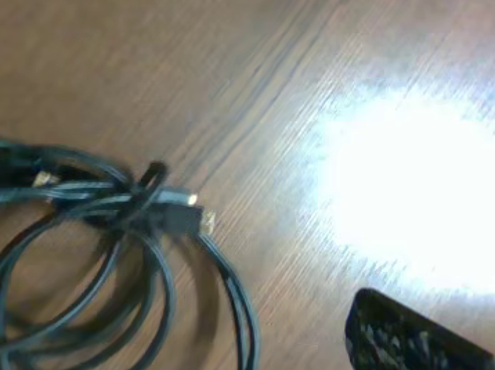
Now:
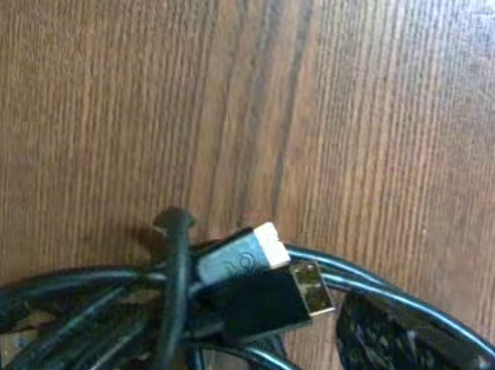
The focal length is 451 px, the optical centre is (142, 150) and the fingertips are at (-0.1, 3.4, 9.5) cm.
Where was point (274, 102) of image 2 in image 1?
[219, 151]
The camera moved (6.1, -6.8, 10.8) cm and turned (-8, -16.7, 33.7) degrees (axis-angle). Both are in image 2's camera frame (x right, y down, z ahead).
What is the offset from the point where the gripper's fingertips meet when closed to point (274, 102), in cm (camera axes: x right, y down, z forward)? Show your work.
Match in image 1: (219, 151)
Lens distortion: small
Corrected for the turn = (219, 151) rotated by (8, 16.7, -33.7) degrees = (327, -1)
Disparity in y = -1 − 102 = -103 px
Pixels from centre = -1 − 150 = -151 px
Depth = (focal length × move down − pixels from centre × move ahead) / disparity = (451 × (-6.8) − (-151) × 10.8) / (-103) = (-3066.8 − (-1630.8)) / (-103) = -1436 / (-103) = 13.9 cm
Right of the camera = (x − centre x) × depth / focal length = (274 − 142) × 13.9 / 451 = 4.1 cm
Down from the camera = (y − centre y) × depth / focal length = (102 − 150) × 13.9 / 451 = -1.5 cm
From the fingertips = (right, down, depth) − fingertips = (4.1, -1.5, 13.9) − (-0.1, 3.4, 9.5) = (4.2, -4.9, 4.4) cm
Between the fingers? no
